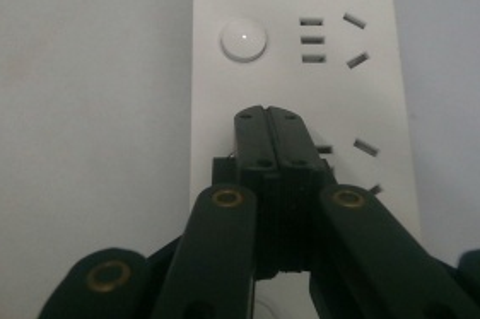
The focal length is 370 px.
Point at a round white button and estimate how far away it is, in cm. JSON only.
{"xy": [243, 40], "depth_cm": 11.6}
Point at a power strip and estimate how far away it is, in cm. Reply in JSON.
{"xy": [289, 14], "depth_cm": 12.1}
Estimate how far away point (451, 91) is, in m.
0.15
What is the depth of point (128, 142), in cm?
14.1
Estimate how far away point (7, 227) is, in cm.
13.3
